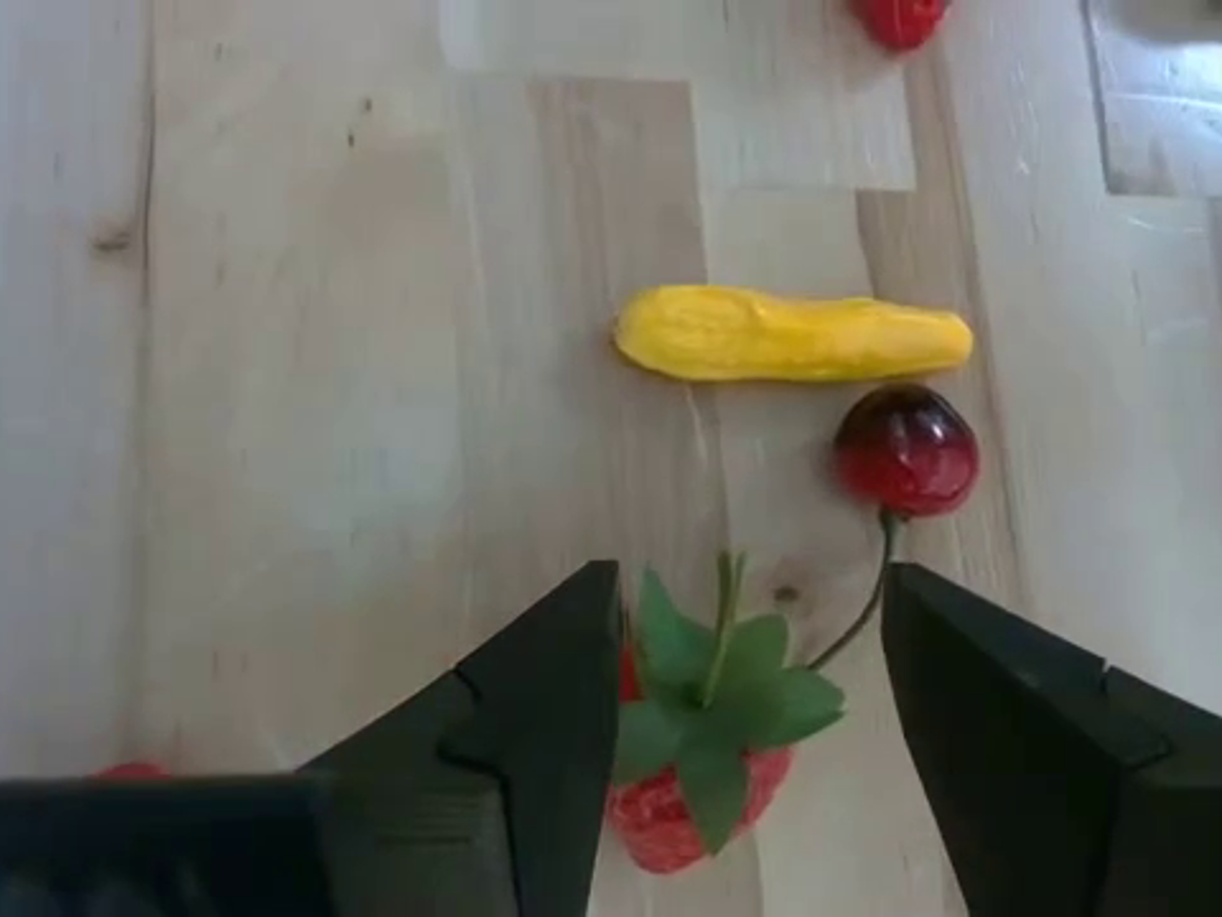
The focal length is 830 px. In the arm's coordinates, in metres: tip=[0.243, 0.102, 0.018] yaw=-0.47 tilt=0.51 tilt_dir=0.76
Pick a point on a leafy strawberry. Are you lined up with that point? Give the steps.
Leafy strawberry: pixel (698, 750)
Spot straight below the gripper: (721, 587)
Offset right in the image ~ -0.008 m
Offset up in the image ~ -0.021 m
Image right, in the arm's axes = (cos(yaw), sin(yaw)) = (cos(-0.47), sin(-0.47)) = (0.892, -0.453)
Image up, in the arm's axes = (-sin(yaw), cos(yaw)) = (0.453, 0.892)
Move = offset right * image right + offset up * image up = -0.008 * (0.892, -0.453) + (-0.021) * (0.453, 0.892) = (-0.017, -0.015) m
New position = tip + move = (0.243, 0.102) + (-0.017, -0.015) = (0.226, 0.087) m
Length of the move = sqrt((-0.017)**2 + (-0.015)**2) = 0.023 m
Lined up (within 0.02 m)? 0.023 >= 0.02, so no
